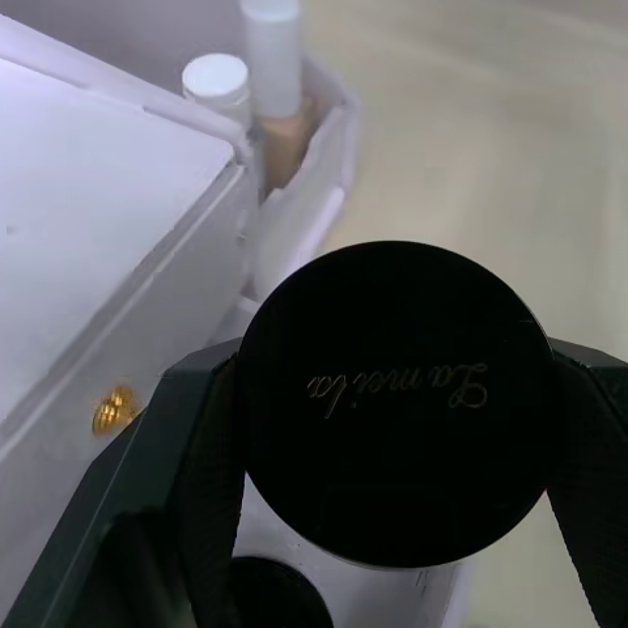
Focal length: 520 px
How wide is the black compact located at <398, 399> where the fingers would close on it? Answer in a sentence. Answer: To grasp the black compact located at <398, 399>, the gripper must open about 49 millimetres.
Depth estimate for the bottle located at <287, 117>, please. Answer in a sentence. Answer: The camera is separated from the bottle located at <287, 117> by 232 millimetres.
